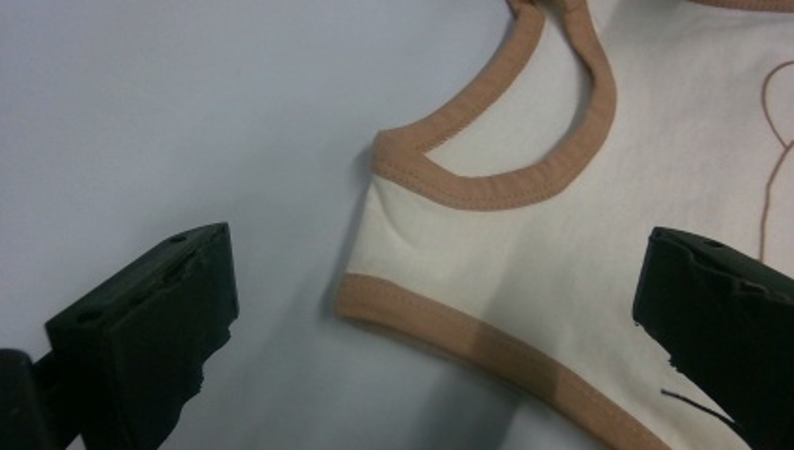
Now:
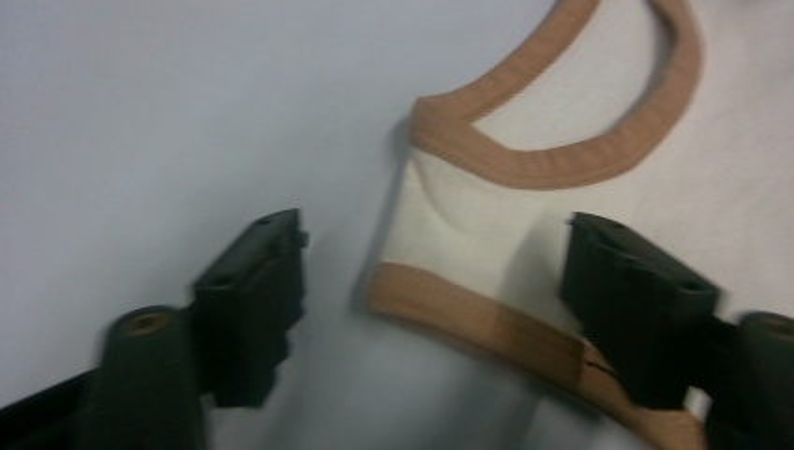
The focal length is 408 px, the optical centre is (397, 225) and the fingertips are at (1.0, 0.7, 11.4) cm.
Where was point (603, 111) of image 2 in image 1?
[536, 144]
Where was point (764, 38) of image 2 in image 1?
[663, 87]
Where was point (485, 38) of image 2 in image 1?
[438, 79]
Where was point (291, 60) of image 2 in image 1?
[264, 93]
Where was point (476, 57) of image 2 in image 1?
[429, 95]
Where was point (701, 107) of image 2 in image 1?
[614, 142]
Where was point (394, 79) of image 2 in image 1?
[357, 113]
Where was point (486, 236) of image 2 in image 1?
[437, 250]
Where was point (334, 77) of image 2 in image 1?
[303, 110]
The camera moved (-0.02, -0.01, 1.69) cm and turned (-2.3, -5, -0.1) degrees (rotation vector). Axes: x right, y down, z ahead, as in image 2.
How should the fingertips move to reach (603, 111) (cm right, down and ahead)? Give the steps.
In image 1: (536, 144)
Lens distortion: small, but the point shifts too little to triangulate reliably
Depth by eye ≈ 12.2 cm
Right of the camera = (x - centre x) · depth / focal length = (603 - 397) · 12.2 / 408 = 6.2 cm
Down from the camera = (y - centre y) · depth / focal length = (111 - 225) · 12.2 / 408 = -3.4 cm
From the fingertips = (right, down, depth) - fingertips = (6.2, -3.4, 12.2) - (1.0, 0.7, 11.4) = (5.2, -4.1, 0.8) cm
Between the fingers? no
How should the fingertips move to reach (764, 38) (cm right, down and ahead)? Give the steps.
In image 1: (663, 87)
Lens distortion: small
With the camera's turn undone = (663, 87) rotated by (2.3, 5, 0.1) degrees = (722, 59)
Shift in x = 722 - 764 = -42 px
Pixels from centre = 722 - 397 = 325 px
Depth = (focal length · move right - pixels from centre · move ahead) / shift = (408 · (-0.02) - 325 · 1.69) / (-42) = (-8.16 - 549.25) / (-42) = -557.41 / (-42) = 13.3 cm
Right of the camera = (x - centre x) · depth / focal length = (764 - 397) · 13.3 / 408 = 12.0 cm
Down from the camera = (y - centre y) · depth / focal length = (38 - 225) · 13.3 / 408 = -6.1 cm
From the fingertips = (right, down, depth) - fingertips = (12.0, -6.1, 13.3) - (1.0, 0.7, 11.4) = (11.0, -6.8, 1.9) cm
Between the fingers? no
